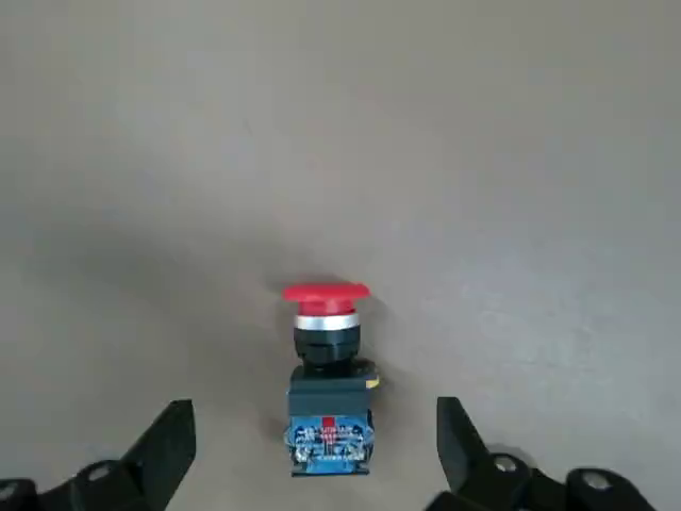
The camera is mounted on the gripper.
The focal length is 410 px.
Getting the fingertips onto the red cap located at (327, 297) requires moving 0.002 m right, 0.036 m up and 0.020 m forward.
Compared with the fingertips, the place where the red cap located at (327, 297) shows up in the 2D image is higher.
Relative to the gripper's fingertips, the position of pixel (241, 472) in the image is lower.
